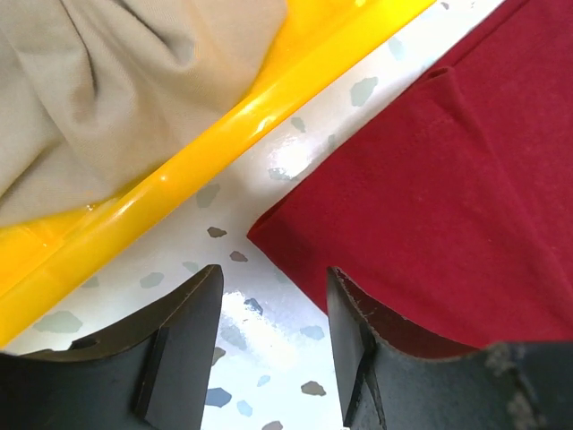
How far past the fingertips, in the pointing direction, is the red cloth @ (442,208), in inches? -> 2 in
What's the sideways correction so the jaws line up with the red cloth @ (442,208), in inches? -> 3 in right
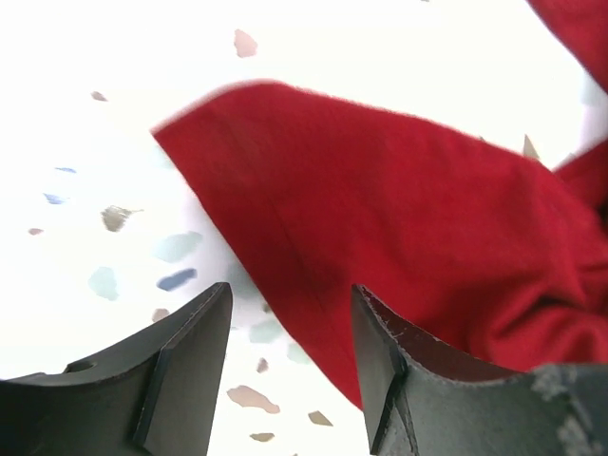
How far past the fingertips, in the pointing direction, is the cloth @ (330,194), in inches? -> 1 in
